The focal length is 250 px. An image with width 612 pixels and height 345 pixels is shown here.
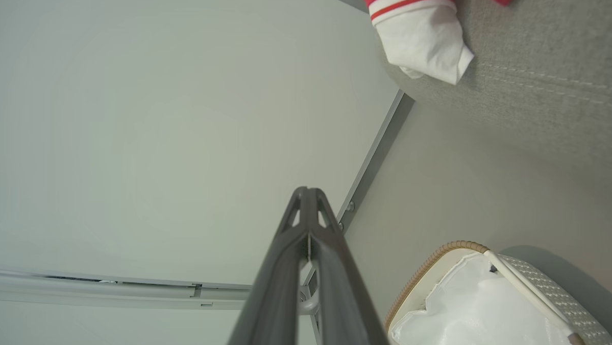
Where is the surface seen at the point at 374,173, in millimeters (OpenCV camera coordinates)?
(235, 3, 852)

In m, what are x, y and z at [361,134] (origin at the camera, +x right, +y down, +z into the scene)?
(0.167, -0.114, 0.758)

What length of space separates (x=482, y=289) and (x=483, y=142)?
328 millimetres

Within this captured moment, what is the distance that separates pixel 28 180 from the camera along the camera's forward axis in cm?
60.7

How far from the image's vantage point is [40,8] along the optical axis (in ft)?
1.57

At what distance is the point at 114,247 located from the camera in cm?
75.4

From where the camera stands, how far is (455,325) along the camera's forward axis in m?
0.41

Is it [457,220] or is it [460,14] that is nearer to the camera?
[460,14]

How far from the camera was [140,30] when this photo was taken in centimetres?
54.8

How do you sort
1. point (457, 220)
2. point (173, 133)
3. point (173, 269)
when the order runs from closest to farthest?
point (457, 220)
point (173, 133)
point (173, 269)

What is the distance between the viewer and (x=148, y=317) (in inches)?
29.39

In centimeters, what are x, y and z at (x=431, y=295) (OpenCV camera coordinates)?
(22.2, 21.5, 42.0)

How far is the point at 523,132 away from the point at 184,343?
944 mm

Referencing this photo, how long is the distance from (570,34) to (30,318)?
1.18 m

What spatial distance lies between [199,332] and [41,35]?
2.885 ft

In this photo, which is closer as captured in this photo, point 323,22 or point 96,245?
point 323,22

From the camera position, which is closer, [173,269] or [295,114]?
[295,114]

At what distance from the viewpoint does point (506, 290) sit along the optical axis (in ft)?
1.16

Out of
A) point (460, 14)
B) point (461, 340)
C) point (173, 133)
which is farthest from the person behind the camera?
point (173, 133)

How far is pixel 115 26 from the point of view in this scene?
533 mm

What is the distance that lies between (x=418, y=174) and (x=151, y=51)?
74.1 cm

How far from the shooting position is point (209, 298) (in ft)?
2.99

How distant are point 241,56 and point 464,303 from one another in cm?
69.2
